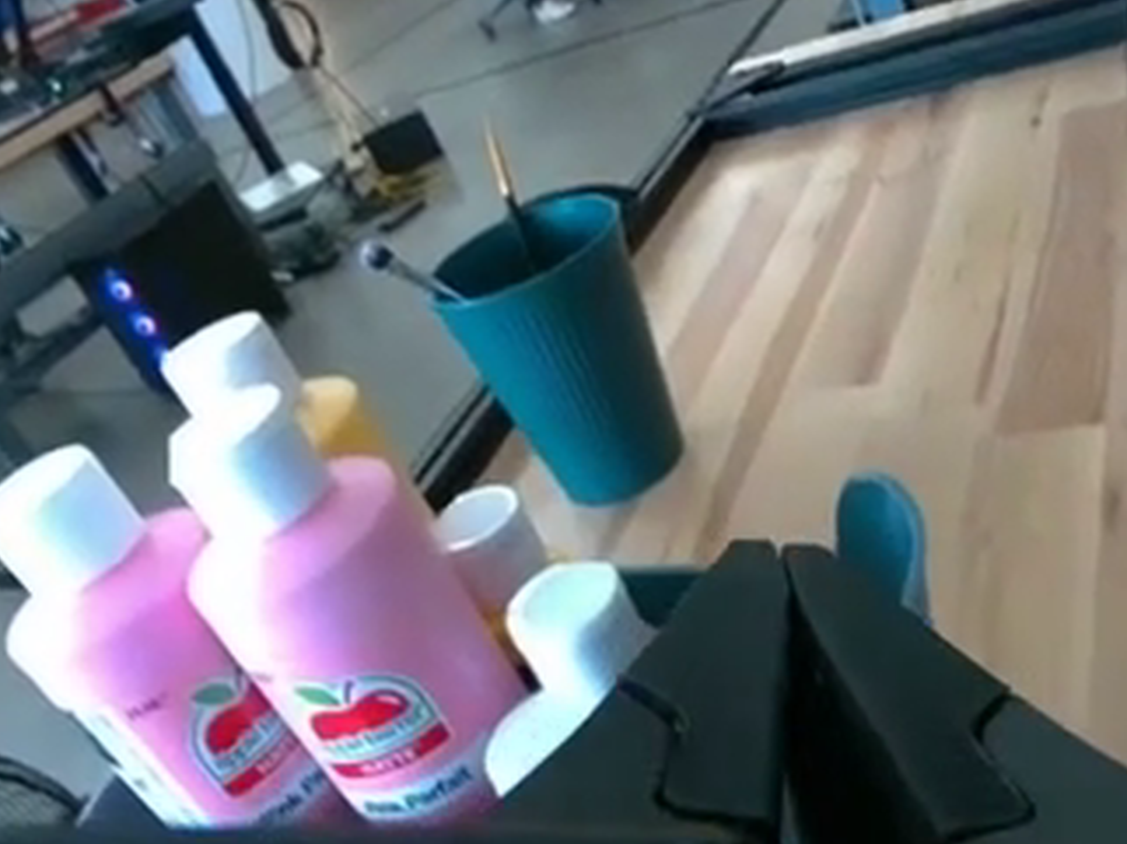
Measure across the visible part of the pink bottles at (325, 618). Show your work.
Actual size ≈ 4.7 cm
Edges: (252, 675), (435, 534)
Size in pixels = √((435 - 252)² + (675 - 534)²) = 231 px
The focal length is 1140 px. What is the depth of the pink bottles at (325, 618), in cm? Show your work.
Distance = focal length × actual size / size in pixels = 1140 × 4.7 / 231 = 23.2 cm
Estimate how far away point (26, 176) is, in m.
3.561
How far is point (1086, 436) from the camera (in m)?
0.390
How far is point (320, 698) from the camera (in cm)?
23.6
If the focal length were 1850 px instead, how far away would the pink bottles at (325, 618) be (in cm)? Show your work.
Distance = focal length × actual size / size in pixels = 1850 × 4.7 / 231 = 37.6 cm
